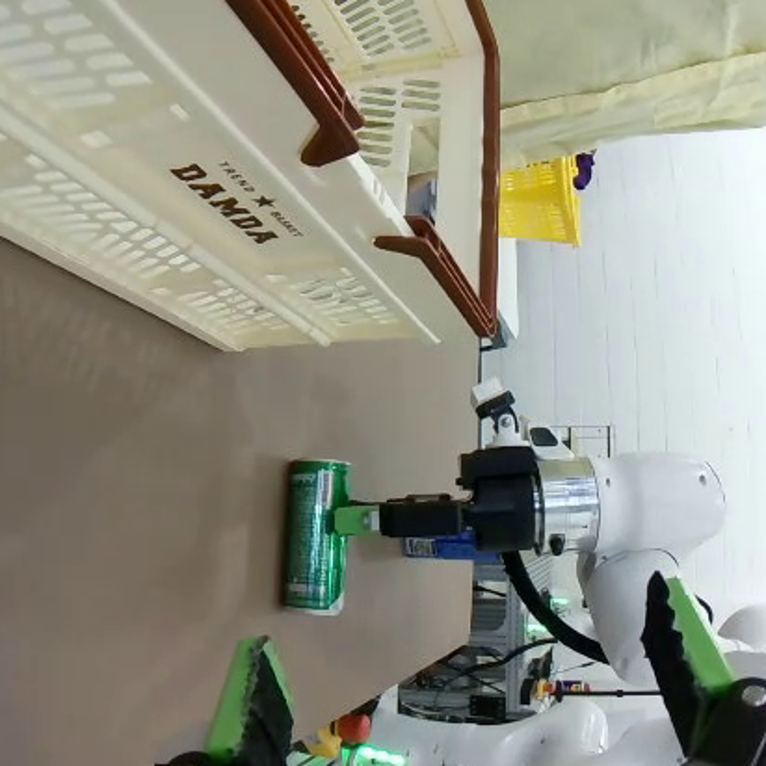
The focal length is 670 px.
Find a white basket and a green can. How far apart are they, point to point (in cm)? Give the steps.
White basket: pixel (95, 114), depth: about 19.8 cm
Green can: pixel (318, 489), depth: about 57.0 cm
Offset across the image: about 16.4 cm
Depth offset = 57.0 - 19.8 = 37.2 cm
Distance = sqrt(offset across the image^2 + depth offset^2) = sqrt(16.4^2 + 37.2^2) = 40.7 cm
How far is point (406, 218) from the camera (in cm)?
30.2
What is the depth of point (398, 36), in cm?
46.0
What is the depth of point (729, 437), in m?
3.993
